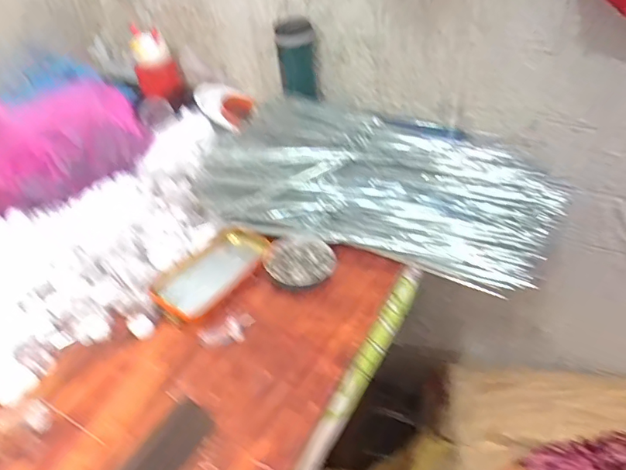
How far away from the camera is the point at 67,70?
108.4cm

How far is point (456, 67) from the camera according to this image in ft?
2.51

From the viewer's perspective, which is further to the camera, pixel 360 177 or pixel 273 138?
pixel 273 138

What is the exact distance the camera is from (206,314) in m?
0.59

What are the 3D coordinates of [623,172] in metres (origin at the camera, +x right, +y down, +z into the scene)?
(0.462, -0.093, 0.740)

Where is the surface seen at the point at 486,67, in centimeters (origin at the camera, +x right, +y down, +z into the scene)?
(25.7, -24.8, 75.0)

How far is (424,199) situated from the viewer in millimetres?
664

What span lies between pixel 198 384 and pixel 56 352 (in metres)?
0.17

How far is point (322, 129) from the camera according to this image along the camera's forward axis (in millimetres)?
781

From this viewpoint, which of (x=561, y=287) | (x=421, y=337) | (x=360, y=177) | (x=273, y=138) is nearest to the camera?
(x=360, y=177)

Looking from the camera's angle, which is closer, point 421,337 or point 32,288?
point 32,288

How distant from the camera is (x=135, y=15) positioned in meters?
1.01

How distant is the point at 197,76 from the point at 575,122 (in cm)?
69.5

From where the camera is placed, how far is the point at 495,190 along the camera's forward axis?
2.143ft

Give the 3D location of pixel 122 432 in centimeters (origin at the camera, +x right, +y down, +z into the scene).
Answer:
(-17.6, 18.2, 49.0)

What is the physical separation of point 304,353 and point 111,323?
22.2 cm

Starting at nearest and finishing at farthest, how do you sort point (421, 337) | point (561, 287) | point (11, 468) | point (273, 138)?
point (11, 468)
point (273, 138)
point (561, 287)
point (421, 337)

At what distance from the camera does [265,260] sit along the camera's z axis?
0.64 meters

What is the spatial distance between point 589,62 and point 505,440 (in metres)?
0.59

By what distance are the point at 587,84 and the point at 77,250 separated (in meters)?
0.70

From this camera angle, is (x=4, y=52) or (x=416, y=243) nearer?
(x=416, y=243)

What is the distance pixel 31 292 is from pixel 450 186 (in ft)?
1.72

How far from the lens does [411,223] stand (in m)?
0.66
